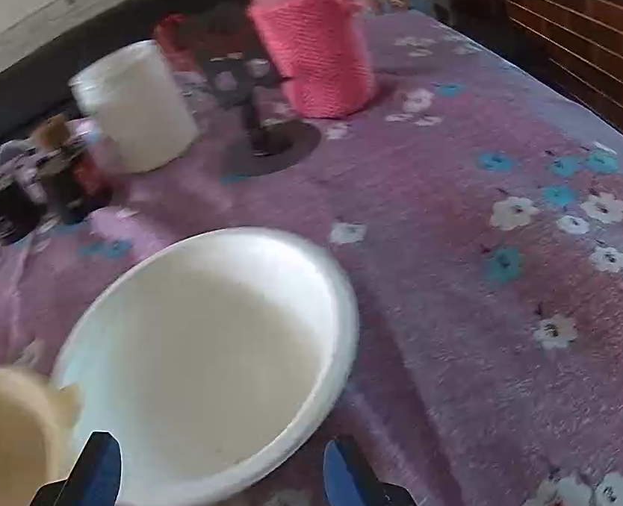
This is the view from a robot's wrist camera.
The distance between the camera and point (x=211, y=60) comes out to 0.318 m.
Comparing point (x=301, y=229) and point (x=287, y=333), the smaller distance from the camera belongs to point (x=287, y=333).
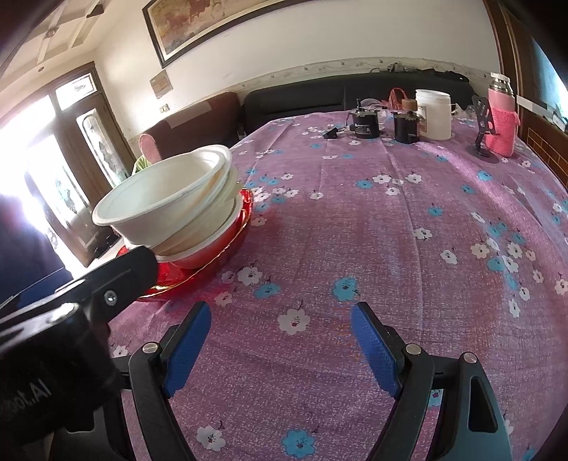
The distance between the camera and point (x=138, y=257) comes out to 0.077 m.
Comparing point (x=242, y=118) and point (x=342, y=298), the smaller distance from the camera belongs to point (x=342, y=298).
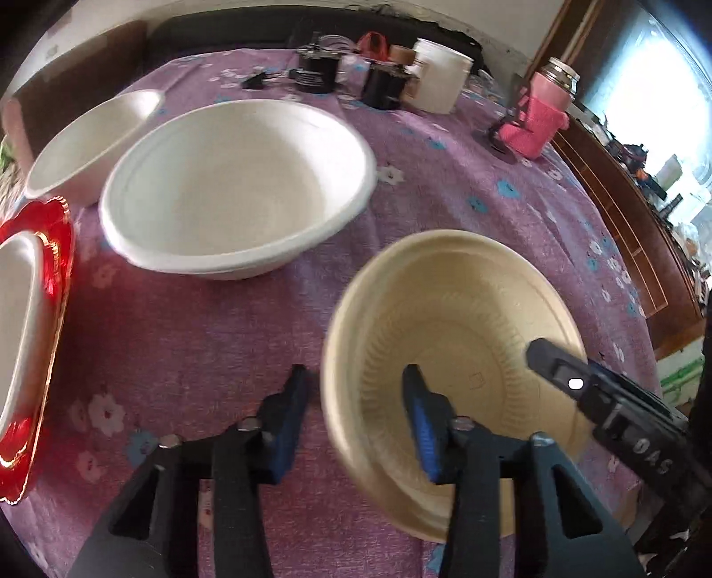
The distance between the camera and point (x=480, y=313) comes out to 0.153 m.
Comparing point (x=257, y=97) and point (x=300, y=140), the smaller distance from the camera belongs to point (x=300, y=140).
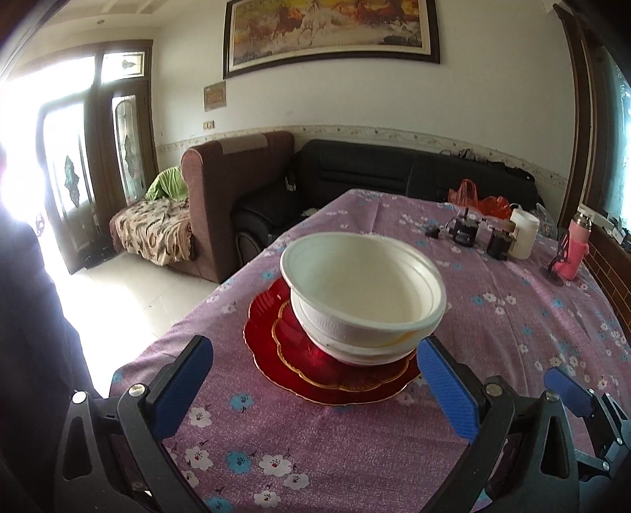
The distance between the camera and point (x=483, y=107) comes out to 1.152 m.
Comparing point (x=363, y=324) and point (x=316, y=369), the smaller distance from the camera belongs to point (x=363, y=324).
